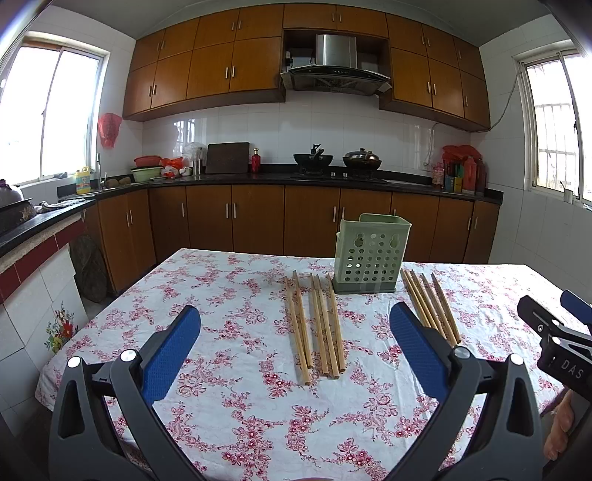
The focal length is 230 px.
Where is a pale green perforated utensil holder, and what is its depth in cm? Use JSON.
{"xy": [370, 246], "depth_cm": 38.0}
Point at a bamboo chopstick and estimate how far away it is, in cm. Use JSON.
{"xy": [288, 291], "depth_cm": 41.1}
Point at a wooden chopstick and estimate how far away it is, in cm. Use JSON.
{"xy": [332, 293], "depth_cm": 40.3}
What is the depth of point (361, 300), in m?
0.387
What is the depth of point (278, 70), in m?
1.384
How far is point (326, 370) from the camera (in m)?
0.234
